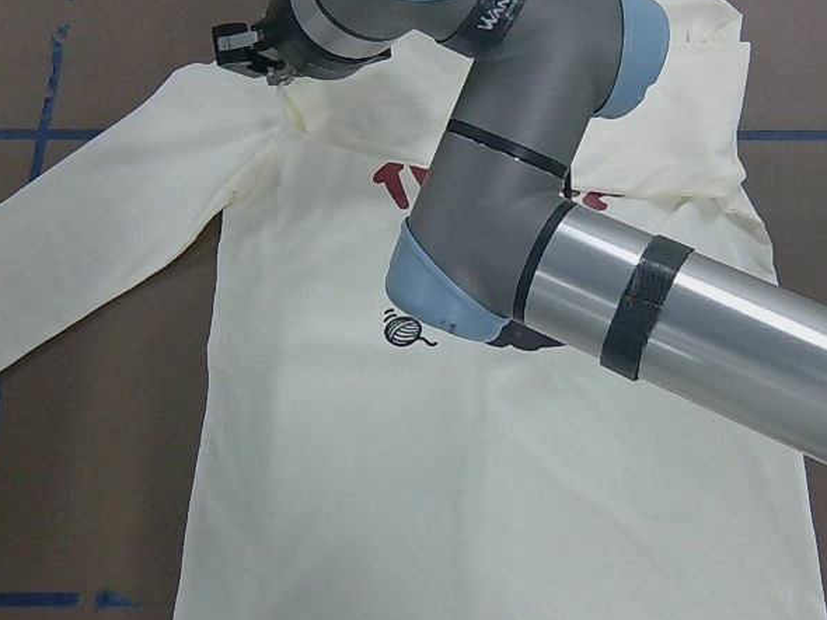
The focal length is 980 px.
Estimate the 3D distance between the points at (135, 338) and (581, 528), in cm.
40.3
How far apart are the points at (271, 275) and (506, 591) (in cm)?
33.0
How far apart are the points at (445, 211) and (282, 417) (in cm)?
34.1
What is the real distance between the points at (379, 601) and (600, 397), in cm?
23.7
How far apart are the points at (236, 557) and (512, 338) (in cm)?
27.7
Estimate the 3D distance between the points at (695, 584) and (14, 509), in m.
0.54
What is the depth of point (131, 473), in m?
0.79
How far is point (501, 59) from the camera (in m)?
0.53
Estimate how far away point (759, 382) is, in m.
0.49
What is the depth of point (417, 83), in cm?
84.5
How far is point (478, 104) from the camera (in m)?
0.53
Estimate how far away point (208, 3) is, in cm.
94.4
